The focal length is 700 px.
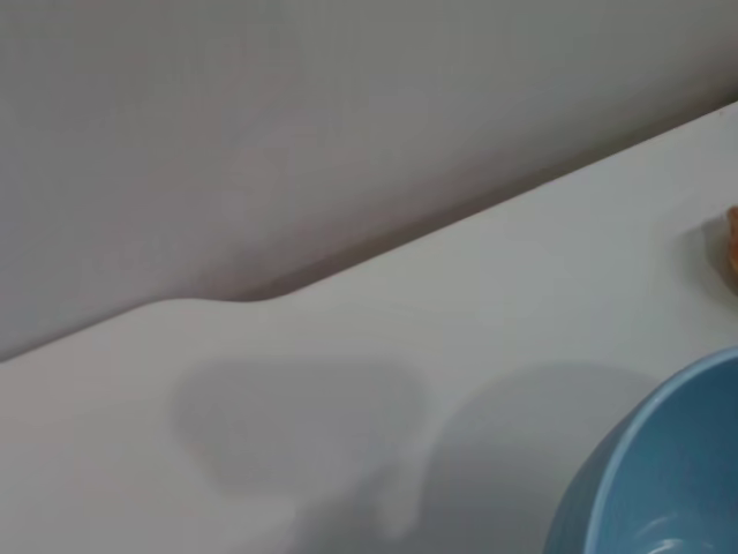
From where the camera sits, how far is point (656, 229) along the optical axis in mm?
350

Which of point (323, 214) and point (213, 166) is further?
point (323, 214)

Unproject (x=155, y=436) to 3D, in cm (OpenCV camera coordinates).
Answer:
(-8.3, 6.3, 28.6)

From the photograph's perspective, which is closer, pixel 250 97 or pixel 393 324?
pixel 250 97

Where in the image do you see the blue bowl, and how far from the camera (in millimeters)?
(657,474), 193 millimeters

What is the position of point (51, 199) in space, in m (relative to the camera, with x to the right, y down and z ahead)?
(-0.108, -0.028, 0.247)

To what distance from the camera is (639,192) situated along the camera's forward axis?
0.363 metres

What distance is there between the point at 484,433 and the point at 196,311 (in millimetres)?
137

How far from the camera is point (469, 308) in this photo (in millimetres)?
323

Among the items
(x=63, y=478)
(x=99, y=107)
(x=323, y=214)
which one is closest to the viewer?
(x=99, y=107)

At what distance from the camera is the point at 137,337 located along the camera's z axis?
0.309 meters

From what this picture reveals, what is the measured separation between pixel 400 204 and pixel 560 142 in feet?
0.336

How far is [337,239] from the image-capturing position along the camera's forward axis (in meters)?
0.355

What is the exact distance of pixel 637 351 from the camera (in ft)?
1.028

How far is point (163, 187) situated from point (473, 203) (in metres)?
0.187

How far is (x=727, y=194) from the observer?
14.31 inches

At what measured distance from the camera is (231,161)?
10.86 inches

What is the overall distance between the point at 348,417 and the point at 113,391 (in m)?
0.099
